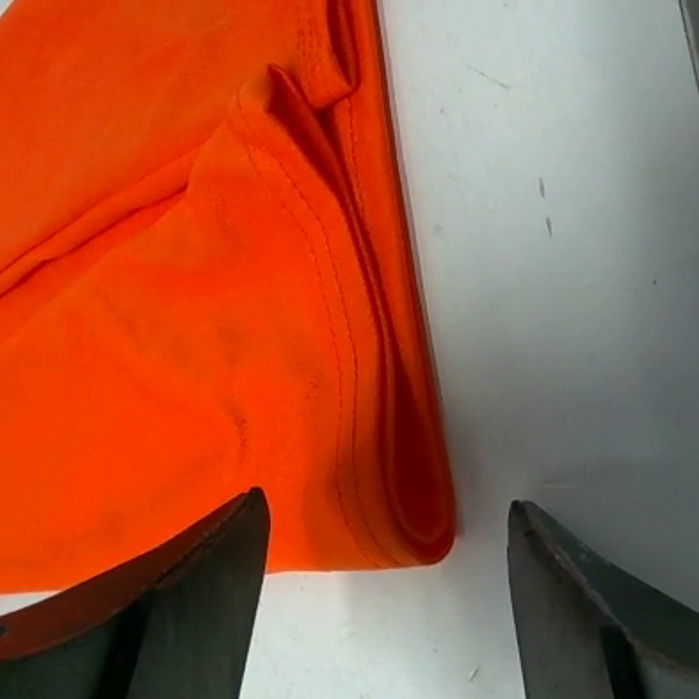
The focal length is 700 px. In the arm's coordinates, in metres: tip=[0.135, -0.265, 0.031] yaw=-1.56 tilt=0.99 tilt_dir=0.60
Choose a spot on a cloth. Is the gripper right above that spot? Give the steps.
Cloth: pixel (134, 301)
Going straight down, the gripper lands at: (406, 509)
Offset right in the picture ≈ -0.115 m
Offset up in the picture ≈ 0.049 m
Picture right, in the arm's axes = (cos(yaw), sin(yaw)) = (cos(-1.56), sin(-1.56)) = (0.011, -1.000)
Picture up, in the arm's axes = (-sin(yaw), cos(yaw)) = (1.000, 0.011)
Move = offset right * picture right + offset up * picture up = -0.115 * (0.011, -1.000) + 0.049 * (1.000, 0.011) = (0.048, 0.116) m
Target = tip + move = (0.135, -0.265) + (0.048, 0.116) = (0.183, -0.149) m
Length of the move = sqrt(0.048^2 + 0.116^2) = 0.126 m
Lined up (within 0.02 m)? 0.126 >= 0.02, so no
